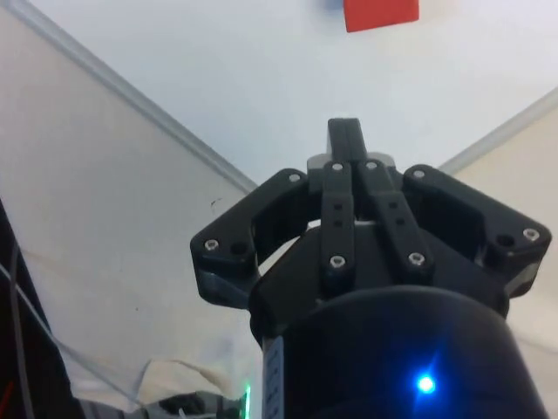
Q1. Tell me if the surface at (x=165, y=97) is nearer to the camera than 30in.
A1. Yes.

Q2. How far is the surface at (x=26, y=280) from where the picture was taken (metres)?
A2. 0.653m.

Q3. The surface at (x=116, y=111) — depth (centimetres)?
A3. 48.2cm.

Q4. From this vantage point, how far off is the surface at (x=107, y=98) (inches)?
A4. 18.6in.

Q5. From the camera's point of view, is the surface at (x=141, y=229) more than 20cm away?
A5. Yes.

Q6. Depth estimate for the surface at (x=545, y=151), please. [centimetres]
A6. 50.4cm.

